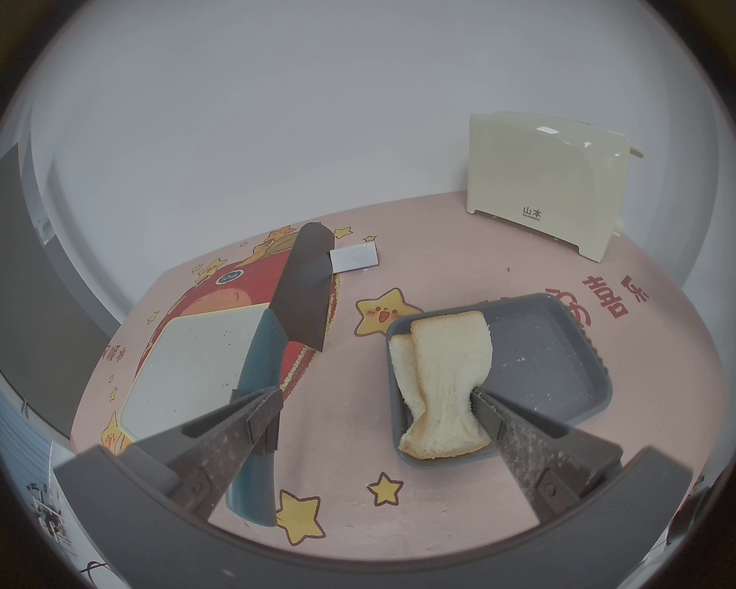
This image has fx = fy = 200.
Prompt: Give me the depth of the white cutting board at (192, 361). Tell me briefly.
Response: Close to 182mm.

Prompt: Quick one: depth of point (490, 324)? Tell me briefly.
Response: Around 150mm.

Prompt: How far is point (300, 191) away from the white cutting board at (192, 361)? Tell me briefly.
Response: About 369mm apart.

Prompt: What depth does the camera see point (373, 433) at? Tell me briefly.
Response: About 113mm.

